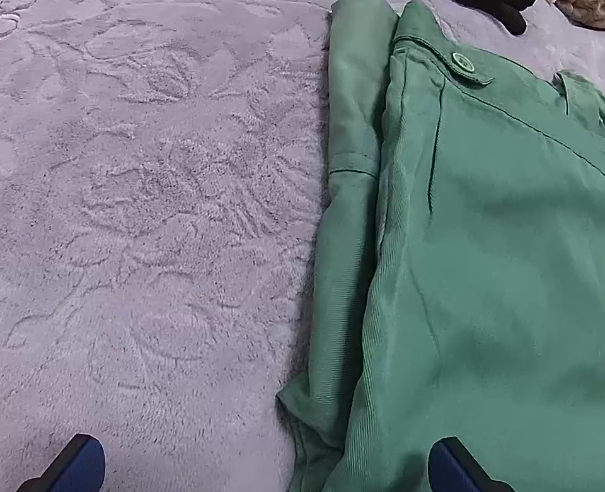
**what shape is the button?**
round

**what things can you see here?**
green garment, plush blanket, gripper tips, dark object

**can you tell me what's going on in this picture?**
a green piece of clothing with a button is lying on a soft pale purple blanket, with two dark gripper tips at the bottom edge.

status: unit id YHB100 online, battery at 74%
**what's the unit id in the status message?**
the unit id is YHB100.

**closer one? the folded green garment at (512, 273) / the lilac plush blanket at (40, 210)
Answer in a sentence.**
The lilac plush blanket is closer.

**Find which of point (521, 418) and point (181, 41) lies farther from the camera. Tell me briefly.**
Point (181, 41), I'd say.

